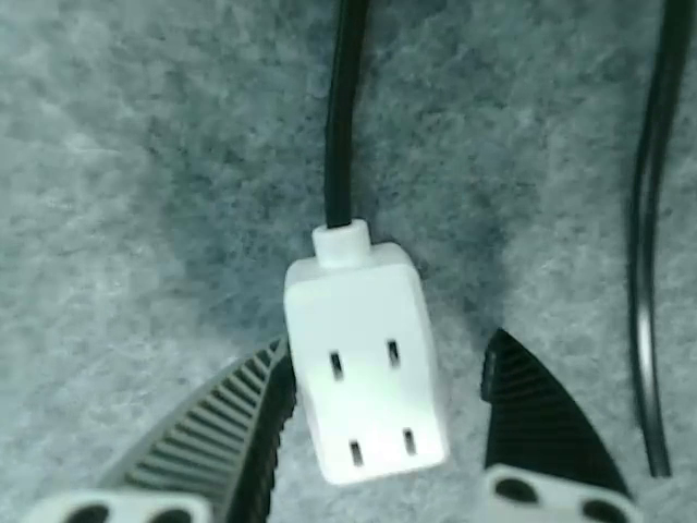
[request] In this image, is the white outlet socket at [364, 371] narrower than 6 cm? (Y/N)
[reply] Y
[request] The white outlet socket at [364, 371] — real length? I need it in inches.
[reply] 2.2 in
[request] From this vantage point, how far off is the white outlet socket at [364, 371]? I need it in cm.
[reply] 10.1 cm
